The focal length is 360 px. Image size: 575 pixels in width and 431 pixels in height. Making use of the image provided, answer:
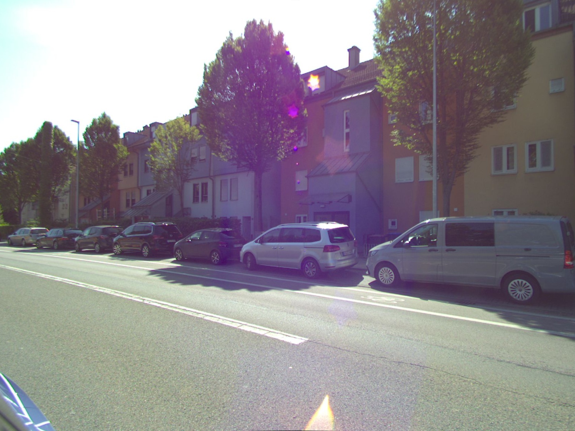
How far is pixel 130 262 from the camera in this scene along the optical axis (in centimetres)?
1649

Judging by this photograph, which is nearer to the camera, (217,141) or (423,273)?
(423,273)

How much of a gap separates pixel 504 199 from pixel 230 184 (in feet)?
56.5

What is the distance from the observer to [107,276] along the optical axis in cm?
1058

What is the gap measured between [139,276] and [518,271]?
9928mm

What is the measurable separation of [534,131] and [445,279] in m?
9.56

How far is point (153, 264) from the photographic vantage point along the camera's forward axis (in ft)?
52.0

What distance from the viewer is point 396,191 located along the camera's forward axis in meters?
18.2

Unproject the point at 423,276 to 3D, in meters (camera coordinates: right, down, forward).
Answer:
(3.51, 1.53, 9.16)

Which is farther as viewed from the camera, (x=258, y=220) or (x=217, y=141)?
(x=258, y=220)

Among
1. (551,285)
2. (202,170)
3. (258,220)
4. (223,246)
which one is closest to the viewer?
(551,285)

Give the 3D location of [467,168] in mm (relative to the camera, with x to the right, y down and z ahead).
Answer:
(6872, -1742, 13489)

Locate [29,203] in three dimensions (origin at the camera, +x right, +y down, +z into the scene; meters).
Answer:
(-30.40, -1.39, 43.23)

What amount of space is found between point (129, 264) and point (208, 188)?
16537 millimetres

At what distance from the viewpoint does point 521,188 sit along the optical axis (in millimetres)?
14600

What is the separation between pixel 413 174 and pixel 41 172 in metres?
36.2

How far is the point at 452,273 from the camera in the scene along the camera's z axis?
868 centimetres

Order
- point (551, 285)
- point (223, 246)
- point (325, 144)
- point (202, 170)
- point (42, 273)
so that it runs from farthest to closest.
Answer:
1. point (202, 170)
2. point (325, 144)
3. point (223, 246)
4. point (42, 273)
5. point (551, 285)

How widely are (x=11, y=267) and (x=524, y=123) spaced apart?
20.5 meters

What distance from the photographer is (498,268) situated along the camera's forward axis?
314 inches

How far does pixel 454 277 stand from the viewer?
8654mm

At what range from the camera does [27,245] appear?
95.7 ft

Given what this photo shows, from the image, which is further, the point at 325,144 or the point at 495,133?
the point at 325,144
